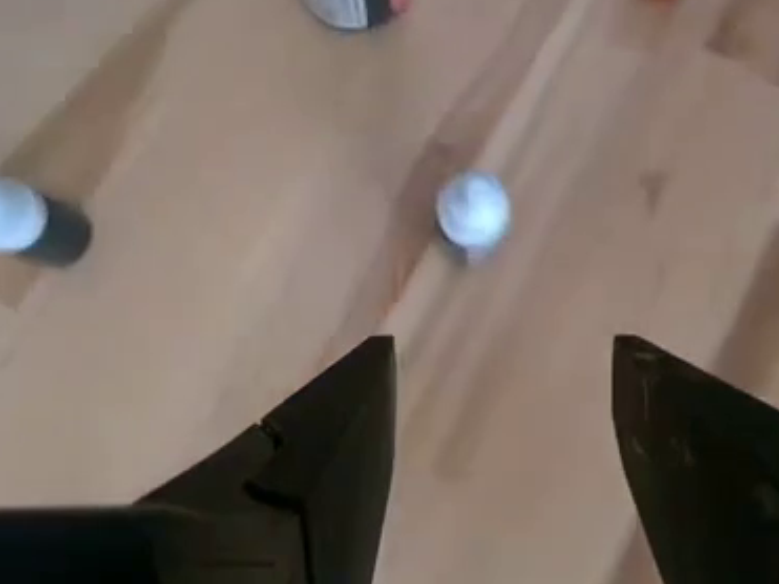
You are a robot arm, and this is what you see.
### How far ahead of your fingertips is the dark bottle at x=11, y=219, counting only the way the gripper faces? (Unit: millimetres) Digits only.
60

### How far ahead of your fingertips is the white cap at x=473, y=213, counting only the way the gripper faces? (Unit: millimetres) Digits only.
67

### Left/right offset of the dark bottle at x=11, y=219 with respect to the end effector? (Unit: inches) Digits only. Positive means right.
-4.6

